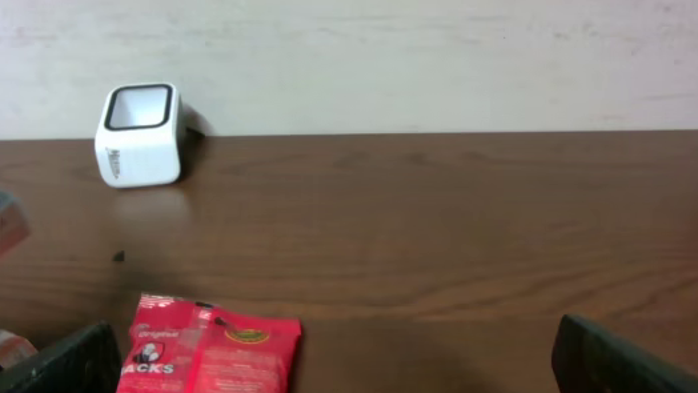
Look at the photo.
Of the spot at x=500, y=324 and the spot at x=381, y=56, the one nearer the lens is the spot at x=500, y=324.
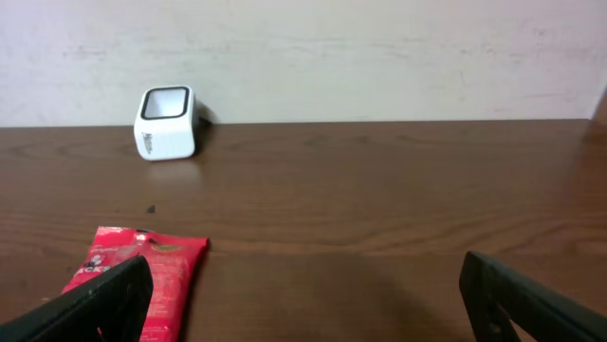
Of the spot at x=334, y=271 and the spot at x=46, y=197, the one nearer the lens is the spot at x=334, y=271.
